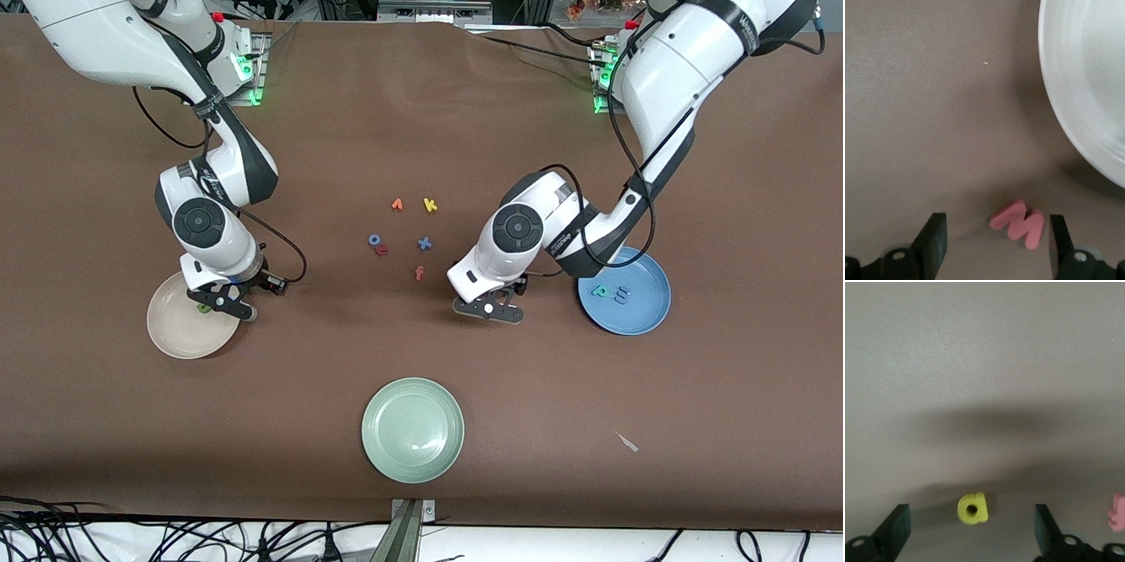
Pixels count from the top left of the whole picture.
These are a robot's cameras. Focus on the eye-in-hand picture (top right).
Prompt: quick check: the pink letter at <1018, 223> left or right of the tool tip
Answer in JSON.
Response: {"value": "right"}

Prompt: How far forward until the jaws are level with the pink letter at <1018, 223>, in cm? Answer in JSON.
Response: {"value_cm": 2.5}

